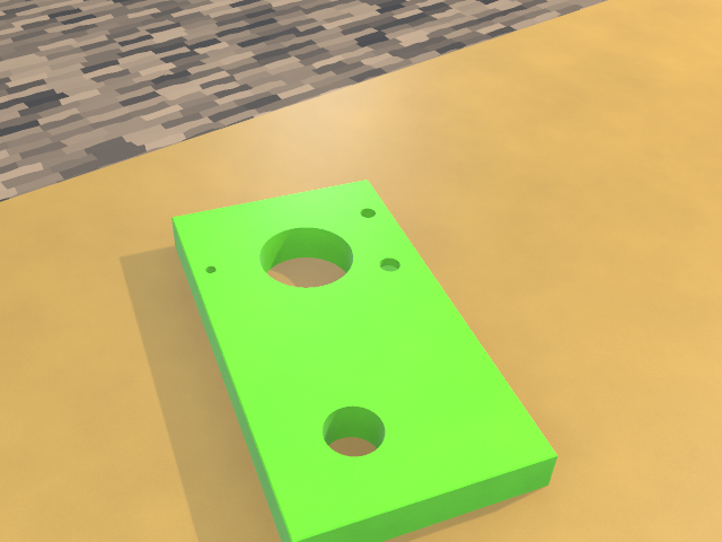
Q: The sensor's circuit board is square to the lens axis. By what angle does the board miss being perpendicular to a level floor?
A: 41 deg.
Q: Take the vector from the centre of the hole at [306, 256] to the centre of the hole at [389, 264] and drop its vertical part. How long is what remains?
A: 0.036 metres.
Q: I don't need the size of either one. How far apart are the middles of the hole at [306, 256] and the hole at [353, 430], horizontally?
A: 0.095 metres.
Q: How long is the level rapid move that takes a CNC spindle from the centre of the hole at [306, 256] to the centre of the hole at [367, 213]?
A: 0.042 metres.
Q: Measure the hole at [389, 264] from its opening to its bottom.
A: 0.004 metres.
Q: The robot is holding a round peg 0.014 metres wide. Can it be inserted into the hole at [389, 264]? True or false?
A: False.
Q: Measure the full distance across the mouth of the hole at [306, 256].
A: 0.040 metres.
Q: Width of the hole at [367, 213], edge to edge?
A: 0.007 metres.
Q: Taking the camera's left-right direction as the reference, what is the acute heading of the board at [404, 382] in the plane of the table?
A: 68 deg.
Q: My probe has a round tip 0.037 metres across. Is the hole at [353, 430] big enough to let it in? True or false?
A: False.
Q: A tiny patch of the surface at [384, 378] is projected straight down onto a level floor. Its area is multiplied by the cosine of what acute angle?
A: 0 deg.
